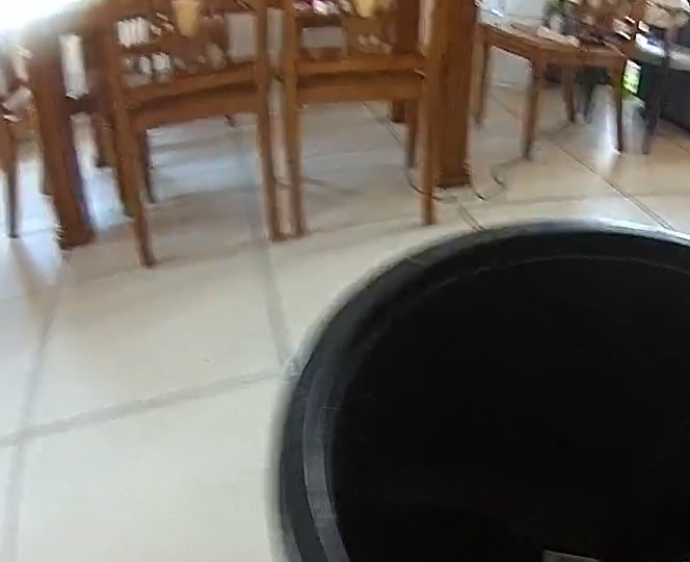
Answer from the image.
Can you estimate how far the surface at (x=669, y=203) is from the surface at (x=96, y=376) (m)? 1.84
How far away does the surface at (x=669, y=203) sit from the point where this was shot (m)? 2.01
Distance, the surface at (x=313, y=171) to the surface at (x=65, y=393) (m)? 1.19
quick check: the surface at (x=644, y=133) or the surface at (x=3, y=118) closer to cam? surface at (x=3, y=118)
